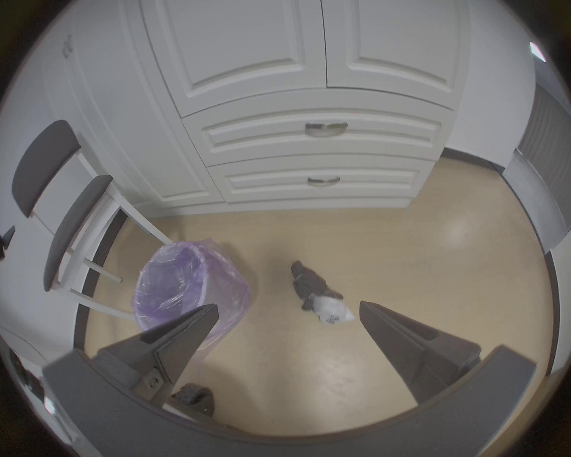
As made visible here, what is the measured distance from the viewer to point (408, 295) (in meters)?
0.397

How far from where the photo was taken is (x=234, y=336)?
0.410 m

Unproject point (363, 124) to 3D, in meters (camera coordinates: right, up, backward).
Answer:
(0.205, 0.272, -0.330)

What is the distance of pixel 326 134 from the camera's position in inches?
14.52

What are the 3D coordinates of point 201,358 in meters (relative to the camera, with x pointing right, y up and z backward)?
(-0.268, -0.414, -0.365)

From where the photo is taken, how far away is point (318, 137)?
1.243ft

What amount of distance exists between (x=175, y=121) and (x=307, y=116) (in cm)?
37.7

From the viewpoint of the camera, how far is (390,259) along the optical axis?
47.5 cm

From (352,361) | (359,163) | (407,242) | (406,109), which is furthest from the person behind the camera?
(407,242)

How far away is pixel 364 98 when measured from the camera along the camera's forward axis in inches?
10.80

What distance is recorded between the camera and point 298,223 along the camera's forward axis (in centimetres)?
61.6

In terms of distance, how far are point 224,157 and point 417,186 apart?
0.701 m

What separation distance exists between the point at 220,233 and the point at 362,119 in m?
0.653

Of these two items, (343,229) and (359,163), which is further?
(343,229)

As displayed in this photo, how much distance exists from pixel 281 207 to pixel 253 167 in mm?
219

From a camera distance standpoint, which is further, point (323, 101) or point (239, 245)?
point (239, 245)

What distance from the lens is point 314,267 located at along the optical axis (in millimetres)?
507

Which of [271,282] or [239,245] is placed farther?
[239,245]

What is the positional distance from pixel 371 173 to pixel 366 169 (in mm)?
24

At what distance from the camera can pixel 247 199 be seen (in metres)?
0.608

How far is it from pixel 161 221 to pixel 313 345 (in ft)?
3.167

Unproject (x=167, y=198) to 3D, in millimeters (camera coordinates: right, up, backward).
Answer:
(-567, 144, -623)

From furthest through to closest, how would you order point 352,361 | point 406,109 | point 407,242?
point 407,242 → point 352,361 → point 406,109
